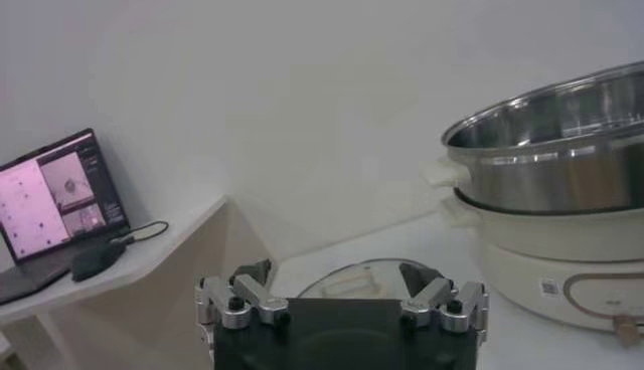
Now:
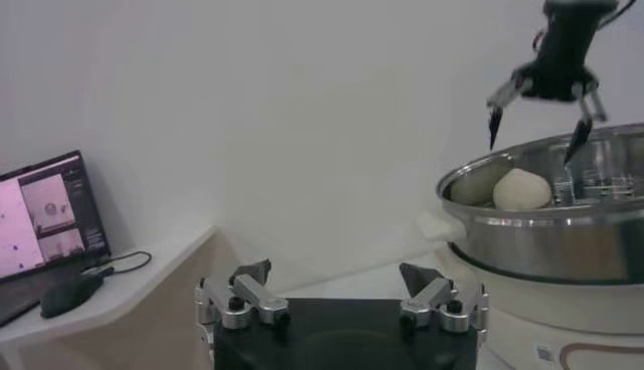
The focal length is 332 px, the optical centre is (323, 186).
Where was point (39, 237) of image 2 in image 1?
[62, 214]
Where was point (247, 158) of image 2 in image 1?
[254, 126]
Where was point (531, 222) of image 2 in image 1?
[536, 157]
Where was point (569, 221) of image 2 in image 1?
[572, 152]
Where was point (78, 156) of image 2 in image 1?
[91, 133]
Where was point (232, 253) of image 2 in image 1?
[245, 220]
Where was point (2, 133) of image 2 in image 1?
[17, 115]
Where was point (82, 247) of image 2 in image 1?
[102, 222]
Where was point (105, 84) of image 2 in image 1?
[110, 61]
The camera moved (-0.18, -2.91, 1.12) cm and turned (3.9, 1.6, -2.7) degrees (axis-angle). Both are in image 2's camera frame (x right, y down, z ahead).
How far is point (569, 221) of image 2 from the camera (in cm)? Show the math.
Match in image 1: (572, 152)
Lens distortion: small
Without the rotation = (572, 152) rotated by (-3.9, -1.6, 2.7) degrees = (558, 186)
Parallax in y = 186 - 221 = -35 px
Pixels from centre = 186 - 186 = 0 px
Depth = (focal length * move down - pixels from centre * move ahead) / parallax = (332 * (-2.91) - 0 * 1.12) / (-35) = (-966.12 - 0) / (-35) = -966.12 / (-35) = 27.6 cm
